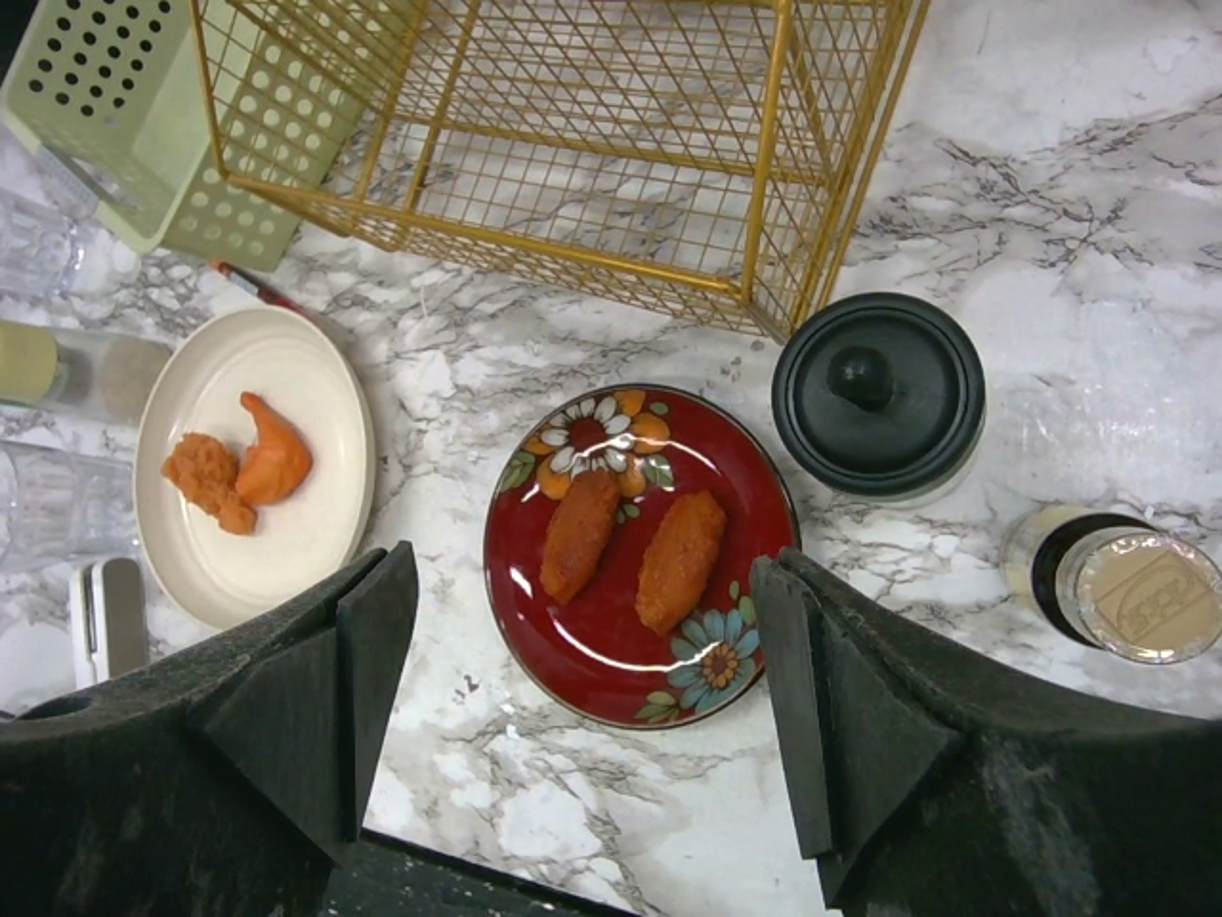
Prompt: Suppose the black lid gets flicked horizontally so it crosses the whole picture before leaving. Does it go right or left?
Response: Left

Prompt: Where should a robot be, left or right of the black lid, to push it away from the side edge of the picture it's nearest?
Response: Right

